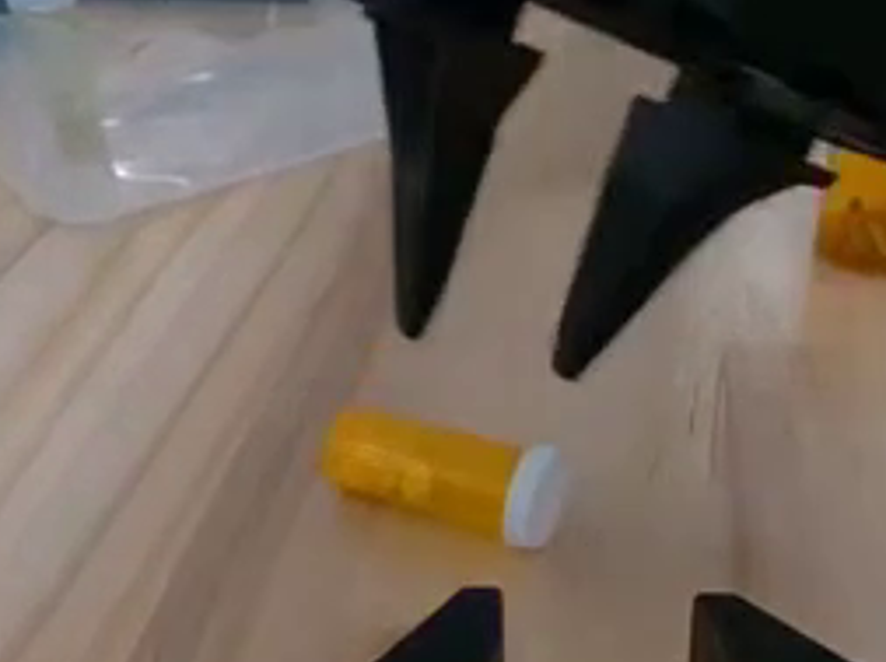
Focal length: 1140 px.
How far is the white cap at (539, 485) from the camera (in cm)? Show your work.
True size ~ 2.6 cm
Edge pixels: (526, 546), (548, 447)
Apparent size = sqrt((548 - 526)**2 + (546 - 447)**2) = 101 px
Depth = focal length * true size / apparent size = 1140 * 2.6 / 101 = 29.3 cm
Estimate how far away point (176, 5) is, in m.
0.644
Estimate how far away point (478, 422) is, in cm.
34.6
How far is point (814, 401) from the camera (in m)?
0.355
